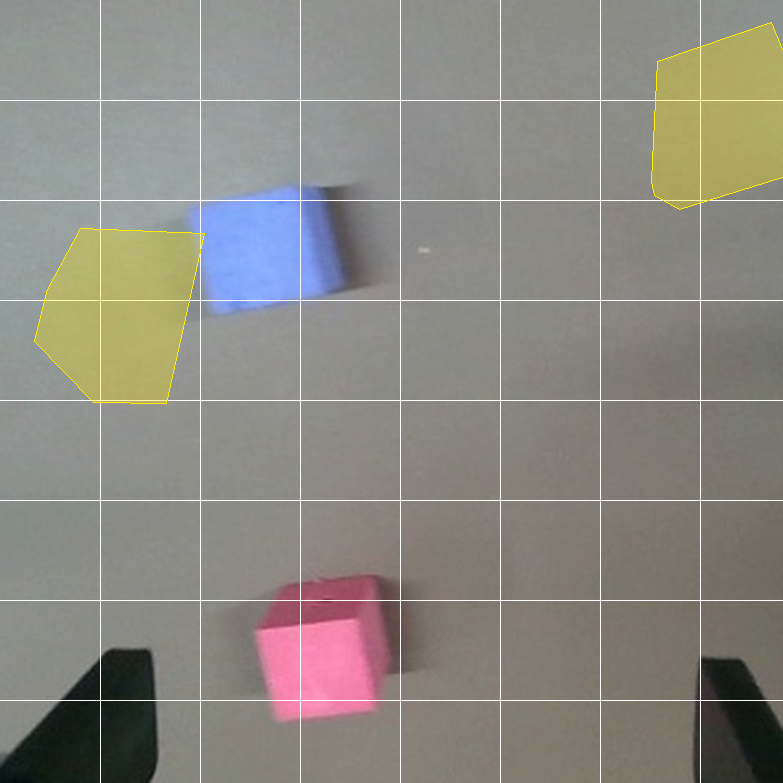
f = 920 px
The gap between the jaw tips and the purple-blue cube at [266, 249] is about 36 cm.
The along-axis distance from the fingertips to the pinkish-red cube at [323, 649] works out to 35 cm.
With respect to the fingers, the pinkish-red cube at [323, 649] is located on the left.
